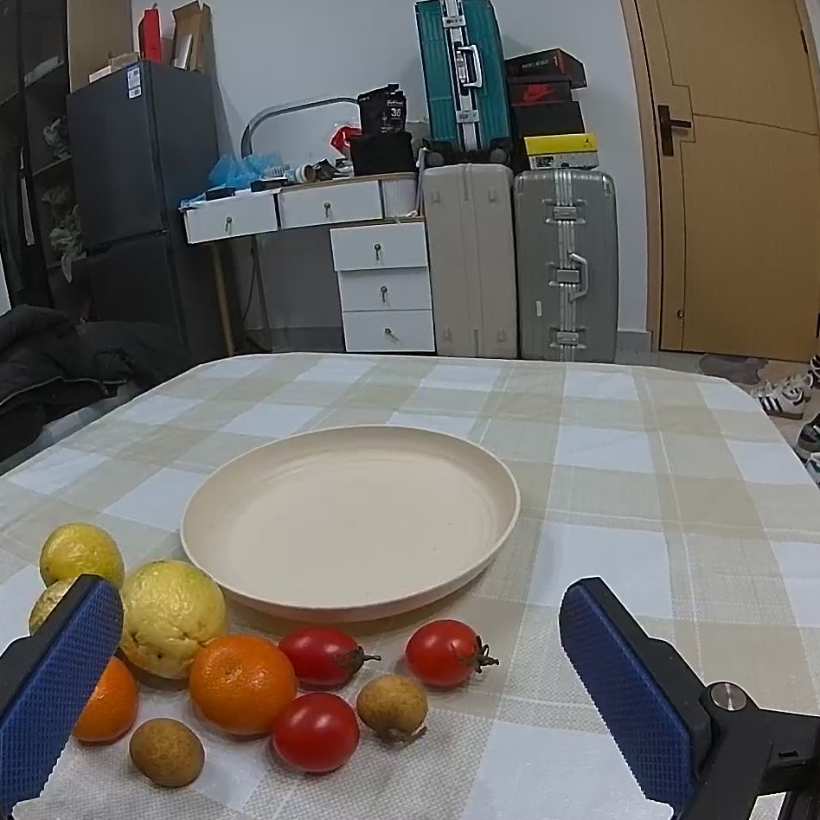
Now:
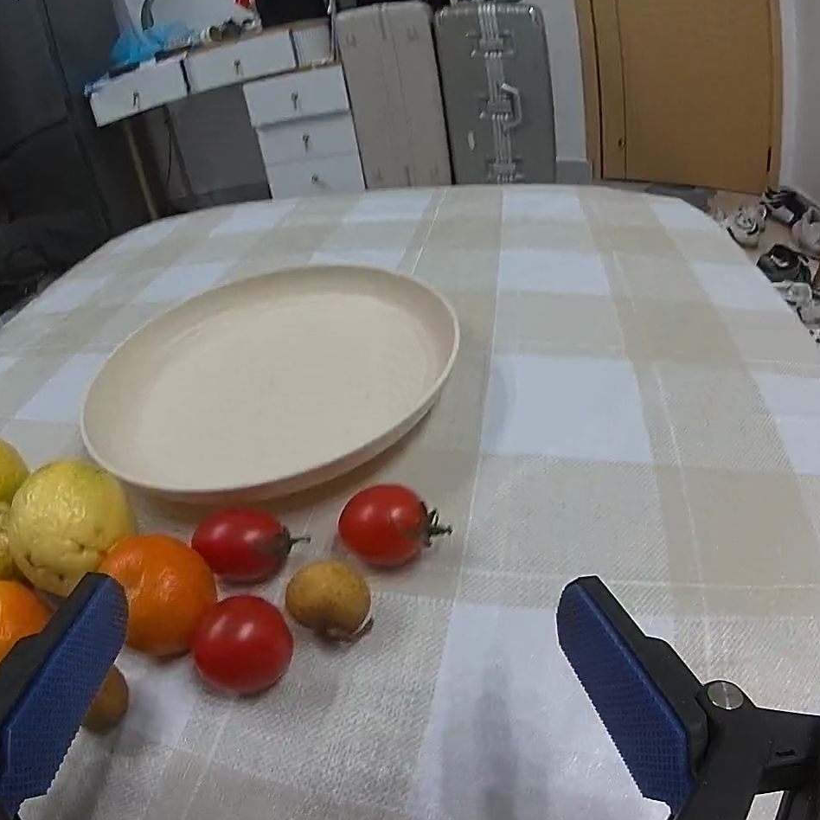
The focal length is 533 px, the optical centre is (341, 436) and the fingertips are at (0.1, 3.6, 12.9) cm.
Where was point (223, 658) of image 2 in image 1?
[298, 741]
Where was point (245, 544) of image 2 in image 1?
[326, 655]
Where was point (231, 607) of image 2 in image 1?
[311, 701]
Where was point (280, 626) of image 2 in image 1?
[351, 720]
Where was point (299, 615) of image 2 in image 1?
[367, 716]
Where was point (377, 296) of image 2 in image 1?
[449, 461]
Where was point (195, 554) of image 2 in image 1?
[284, 657]
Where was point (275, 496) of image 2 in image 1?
[354, 620]
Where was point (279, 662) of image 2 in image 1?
[345, 750]
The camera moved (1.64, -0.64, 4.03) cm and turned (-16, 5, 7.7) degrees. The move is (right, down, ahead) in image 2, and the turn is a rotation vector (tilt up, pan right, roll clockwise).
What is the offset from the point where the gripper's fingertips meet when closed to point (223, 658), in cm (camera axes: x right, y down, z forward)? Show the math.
Same point in image 1: (298, 741)
Lens distortion: too large to triangulate
Depth ~ 13.5 cm
Right of the camera ~ -3.2 cm
Down from the camera ~ 6.1 cm
From the fingertips = (right, down, depth) - fingertips = (-3.2, 6.1, 13.5) - (0.1, 3.6, 12.9) = (-3.3, 2.5, 0.6) cm
Between the fingers? no
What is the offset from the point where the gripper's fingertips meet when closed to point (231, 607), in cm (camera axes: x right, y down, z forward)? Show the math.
Same point in image 1: (311, 701)
Lens distortion: too large to triangulate
Depth ~ 14.5 cm
Right of the camera ~ -3.2 cm
Down from the camera ~ 4.9 cm
From the fingertips = (right, down, depth) - fingertips = (-3.2, 4.9, 14.5) - (0.1, 3.6, 12.9) = (-3.3, 1.3, 1.6) cm
Between the fingers? maybe
